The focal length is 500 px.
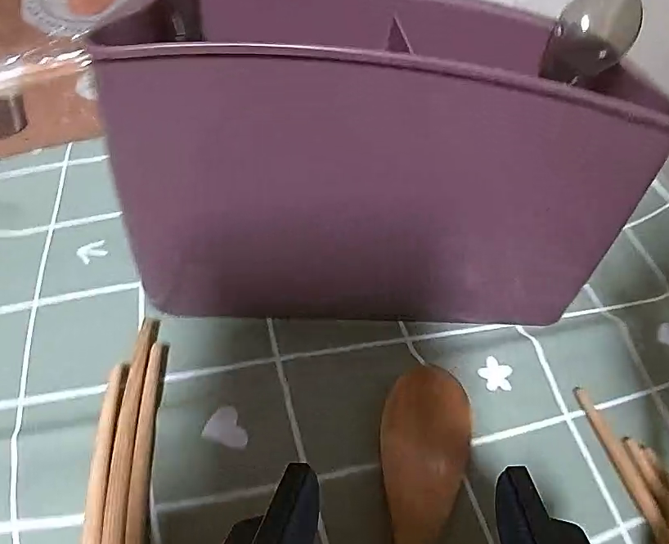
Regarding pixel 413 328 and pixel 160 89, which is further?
pixel 413 328

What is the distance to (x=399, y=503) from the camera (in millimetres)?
135

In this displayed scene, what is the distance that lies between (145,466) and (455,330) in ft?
0.407

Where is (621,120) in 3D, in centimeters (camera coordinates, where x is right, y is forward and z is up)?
(8.3, 12.8, 4.8)

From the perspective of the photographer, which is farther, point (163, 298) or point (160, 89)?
point (163, 298)

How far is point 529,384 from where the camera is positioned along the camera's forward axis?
0.177 meters

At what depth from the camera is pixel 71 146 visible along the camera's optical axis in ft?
0.850

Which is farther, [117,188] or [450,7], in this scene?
[450,7]

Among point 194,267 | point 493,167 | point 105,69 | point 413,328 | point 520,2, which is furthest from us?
point 520,2

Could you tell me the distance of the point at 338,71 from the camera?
0.120m

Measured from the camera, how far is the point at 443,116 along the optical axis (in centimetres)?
12.9

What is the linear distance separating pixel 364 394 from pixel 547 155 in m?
0.099

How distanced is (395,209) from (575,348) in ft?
0.338

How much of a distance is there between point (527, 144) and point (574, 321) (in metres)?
0.102

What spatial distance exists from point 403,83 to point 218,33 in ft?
0.315

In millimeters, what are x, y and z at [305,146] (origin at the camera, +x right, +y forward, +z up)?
(-9, 136, 35)

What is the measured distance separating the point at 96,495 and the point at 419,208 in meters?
0.133

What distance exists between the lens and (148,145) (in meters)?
0.134

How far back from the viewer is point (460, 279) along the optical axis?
0.581ft

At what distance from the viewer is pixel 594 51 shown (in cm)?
16.7

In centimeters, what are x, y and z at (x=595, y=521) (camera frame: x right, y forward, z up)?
(8.8, 13.8, -8.3)

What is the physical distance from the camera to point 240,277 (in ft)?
0.569

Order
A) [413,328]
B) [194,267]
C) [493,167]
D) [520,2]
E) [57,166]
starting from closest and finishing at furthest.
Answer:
[493,167] → [194,267] → [413,328] → [57,166] → [520,2]
